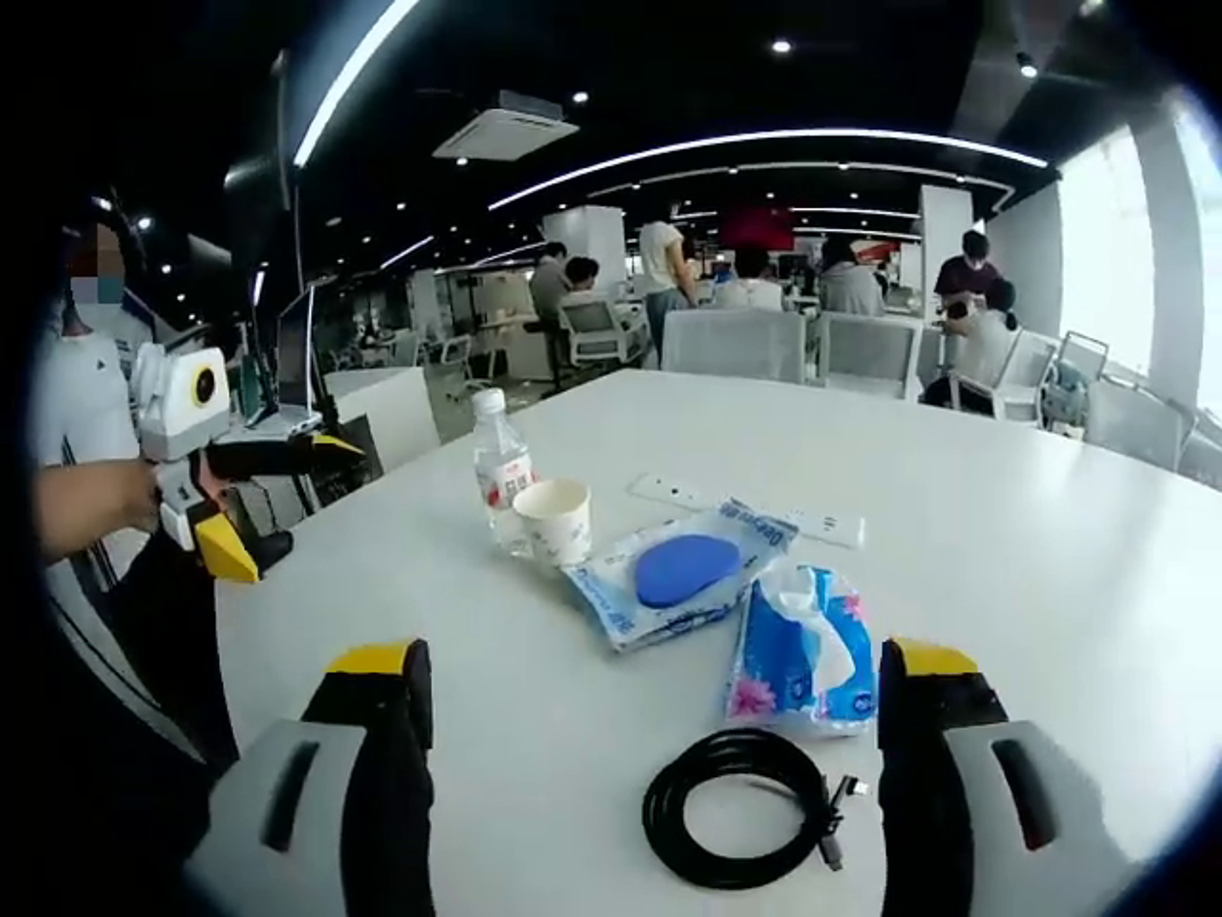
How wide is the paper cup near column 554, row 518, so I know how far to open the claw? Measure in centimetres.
roughly 6.4 centimetres

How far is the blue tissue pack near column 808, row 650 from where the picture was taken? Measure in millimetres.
I'd say 233 millimetres.

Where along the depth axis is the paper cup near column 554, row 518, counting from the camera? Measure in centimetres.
Depth: 34.9 centimetres.

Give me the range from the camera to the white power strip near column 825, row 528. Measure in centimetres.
I'd estimate 42.6 centimetres.

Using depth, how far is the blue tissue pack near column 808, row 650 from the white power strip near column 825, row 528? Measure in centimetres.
It comes to 22.4 centimetres.

